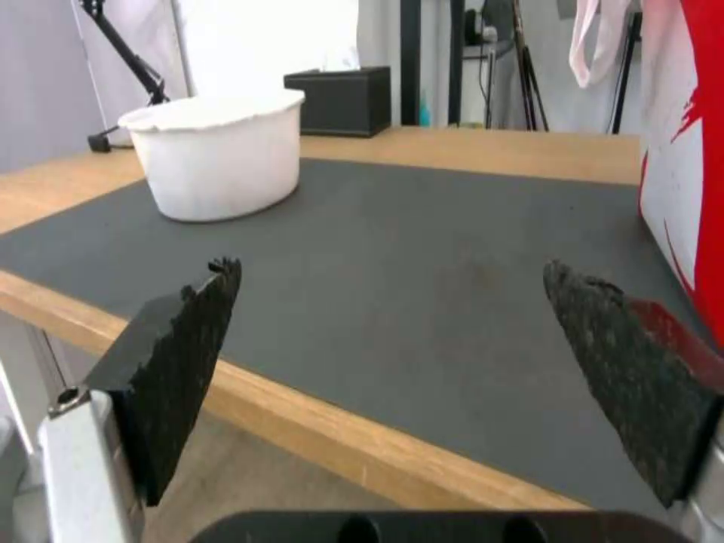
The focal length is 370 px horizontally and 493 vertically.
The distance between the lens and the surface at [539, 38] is 258.7 cm.
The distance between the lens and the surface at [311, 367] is 24.9 cm.
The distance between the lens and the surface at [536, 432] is 19.5 cm.
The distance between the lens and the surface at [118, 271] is 37.9 cm.
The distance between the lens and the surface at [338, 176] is 55.3 cm.
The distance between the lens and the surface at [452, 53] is 134.6 cm.
